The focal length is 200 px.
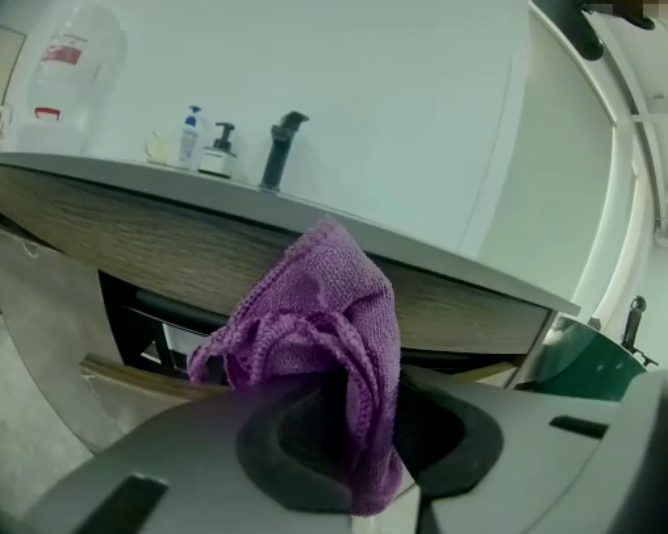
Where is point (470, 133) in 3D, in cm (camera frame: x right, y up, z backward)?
(43.2, 44.1, -48.4)

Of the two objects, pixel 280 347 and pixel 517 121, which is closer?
pixel 280 347

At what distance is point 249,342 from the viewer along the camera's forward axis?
0.09 metres

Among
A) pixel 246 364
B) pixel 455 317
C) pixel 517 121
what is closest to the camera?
pixel 246 364

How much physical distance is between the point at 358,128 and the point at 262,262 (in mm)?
547

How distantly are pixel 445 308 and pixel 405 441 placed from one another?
0.08 meters

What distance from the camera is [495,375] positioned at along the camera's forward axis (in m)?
0.14

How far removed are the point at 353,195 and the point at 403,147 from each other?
205 millimetres

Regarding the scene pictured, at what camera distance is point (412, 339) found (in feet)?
0.39

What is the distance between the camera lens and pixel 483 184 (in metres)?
0.54

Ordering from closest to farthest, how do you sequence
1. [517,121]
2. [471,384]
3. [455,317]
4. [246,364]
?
[471,384] < [246,364] < [455,317] < [517,121]

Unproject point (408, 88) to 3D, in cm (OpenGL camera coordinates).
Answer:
(20.3, 52.8, -44.0)

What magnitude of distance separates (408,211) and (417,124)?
0.874 ft

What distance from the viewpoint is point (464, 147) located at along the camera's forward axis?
500mm

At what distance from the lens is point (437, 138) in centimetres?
49.1

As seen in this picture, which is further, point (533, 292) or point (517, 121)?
point (517, 121)

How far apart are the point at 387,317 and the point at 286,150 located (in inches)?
18.41

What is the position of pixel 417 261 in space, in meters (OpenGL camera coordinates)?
(0.038, 0.003, -0.086)

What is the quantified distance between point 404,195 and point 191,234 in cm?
56.7

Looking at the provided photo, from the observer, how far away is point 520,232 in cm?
60.4

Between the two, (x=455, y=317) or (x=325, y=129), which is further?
(x=325, y=129)

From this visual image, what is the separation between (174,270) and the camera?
9.3cm

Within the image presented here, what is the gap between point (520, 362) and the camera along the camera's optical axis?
5.89 inches
